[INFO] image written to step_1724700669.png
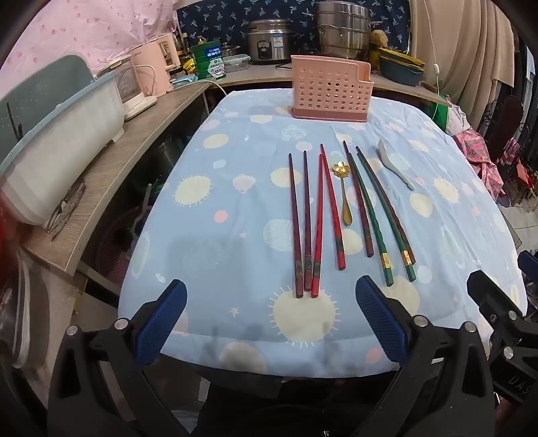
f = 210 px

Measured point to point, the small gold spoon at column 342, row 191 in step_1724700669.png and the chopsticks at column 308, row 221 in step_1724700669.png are 7.7 cm apart.
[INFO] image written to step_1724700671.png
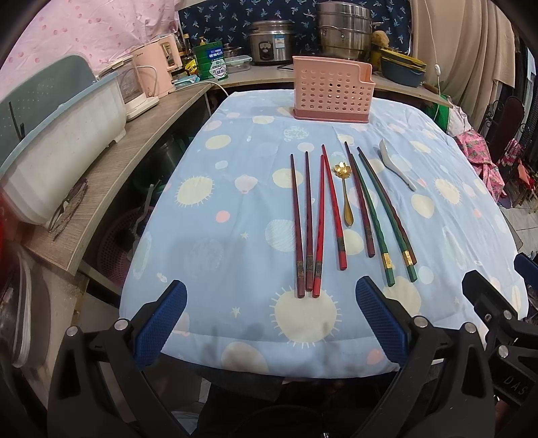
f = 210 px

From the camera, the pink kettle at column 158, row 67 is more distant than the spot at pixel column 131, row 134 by 11.1 cm.
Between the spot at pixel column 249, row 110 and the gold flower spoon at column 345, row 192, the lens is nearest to the gold flower spoon at column 345, row 192.
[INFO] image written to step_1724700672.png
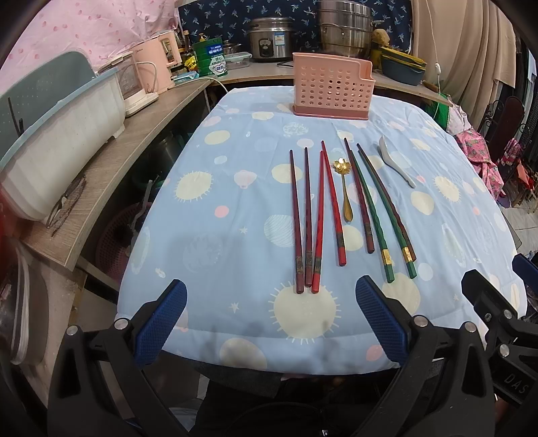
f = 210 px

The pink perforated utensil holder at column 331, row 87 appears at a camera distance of 36.5 cm.
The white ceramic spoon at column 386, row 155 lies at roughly 31.3 cm from the camera.
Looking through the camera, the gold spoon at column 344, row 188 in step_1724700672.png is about 28.2 cm away.
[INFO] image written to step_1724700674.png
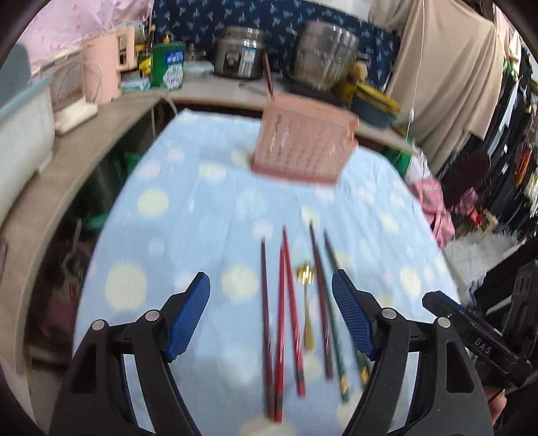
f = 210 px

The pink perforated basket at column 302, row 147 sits 34.0 cm from the camera.
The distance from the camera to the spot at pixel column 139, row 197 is 28.0 cm.
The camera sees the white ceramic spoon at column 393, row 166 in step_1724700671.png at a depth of 30.6 cm.
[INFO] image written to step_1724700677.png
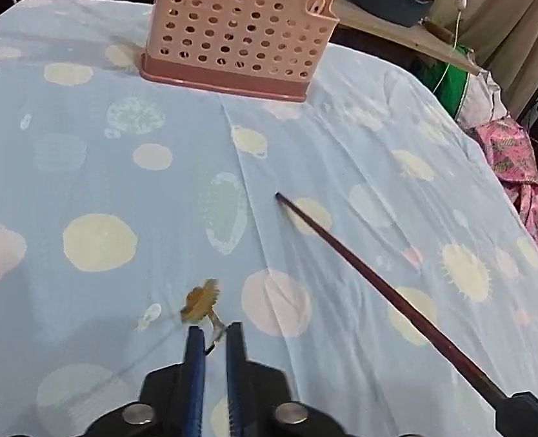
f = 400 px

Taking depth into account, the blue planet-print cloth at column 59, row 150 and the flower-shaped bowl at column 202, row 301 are 15.8 cm apart.
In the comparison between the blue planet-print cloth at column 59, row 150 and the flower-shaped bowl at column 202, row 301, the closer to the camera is the flower-shaped bowl.
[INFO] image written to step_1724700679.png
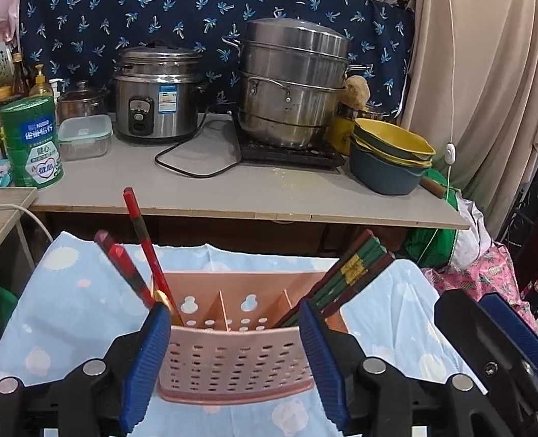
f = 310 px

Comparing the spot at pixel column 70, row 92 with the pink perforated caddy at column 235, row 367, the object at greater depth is the spot at pixel column 70, row 92.
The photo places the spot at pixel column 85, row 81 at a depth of 80.9 cm.
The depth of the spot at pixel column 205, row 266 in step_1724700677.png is 24.2 cm.
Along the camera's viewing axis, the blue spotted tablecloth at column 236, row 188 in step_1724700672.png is 29.3 cm out.
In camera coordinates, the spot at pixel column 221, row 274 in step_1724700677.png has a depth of 24.2 cm.
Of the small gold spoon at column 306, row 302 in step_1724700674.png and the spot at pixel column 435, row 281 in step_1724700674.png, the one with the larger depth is the spot at pixel column 435, row 281 in step_1724700674.png.
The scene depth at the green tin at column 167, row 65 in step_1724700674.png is 48.2 cm.
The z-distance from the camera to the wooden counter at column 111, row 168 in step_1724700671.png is 31.4 cm.
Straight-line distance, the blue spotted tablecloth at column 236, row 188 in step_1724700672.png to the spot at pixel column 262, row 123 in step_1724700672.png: 19.4 cm.
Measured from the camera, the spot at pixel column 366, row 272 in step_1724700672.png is 20.4 cm away.
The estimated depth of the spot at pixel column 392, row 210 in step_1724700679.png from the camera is 70.9 cm.
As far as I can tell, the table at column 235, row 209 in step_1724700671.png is 27.7 cm from the camera.
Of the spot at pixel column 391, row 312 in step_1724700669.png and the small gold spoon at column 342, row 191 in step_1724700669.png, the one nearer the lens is the spot at pixel column 391, row 312 in step_1724700669.png.
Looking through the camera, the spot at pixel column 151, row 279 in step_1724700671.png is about 22.1 cm away.
